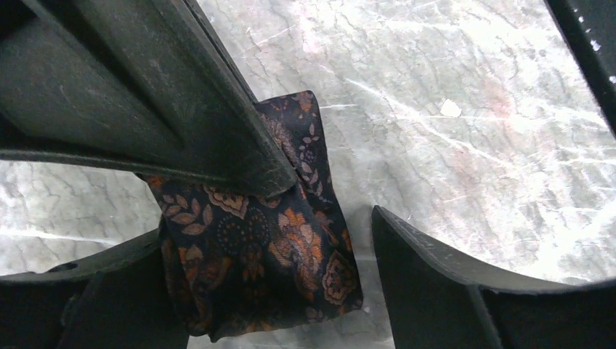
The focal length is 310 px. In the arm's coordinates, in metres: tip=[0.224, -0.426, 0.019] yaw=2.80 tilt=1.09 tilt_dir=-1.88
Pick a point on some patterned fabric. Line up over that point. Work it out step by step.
Patterned fabric: pixel (261, 267)
Where the gripper would land: (294, 213)
Error right in the image ≈ -0.006 m
Error up in the image ≈ -0.021 m
Image right, in the arm's axes = (cos(yaw), sin(yaw)) = (cos(2.80), sin(2.80)) = (-0.942, 0.335)
Image up, in the arm's axes = (-sin(yaw), cos(yaw)) = (-0.335, -0.942)
Move = error right × image right + error up × image up = -0.006 × (-0.942, 0.335) + (-0.021) × (-0.335, -0.942) = (0.013, 0.018) m
Target = tip + move = (0.224, -0.426) + (0.013, 0.018) = (0.237, -0.408) m
Distance to move = √(0.013² + 0.018²) = 0.022 m
Lined up before the move (within 0.02 m)? 0.022 ≥ 0.02, so no
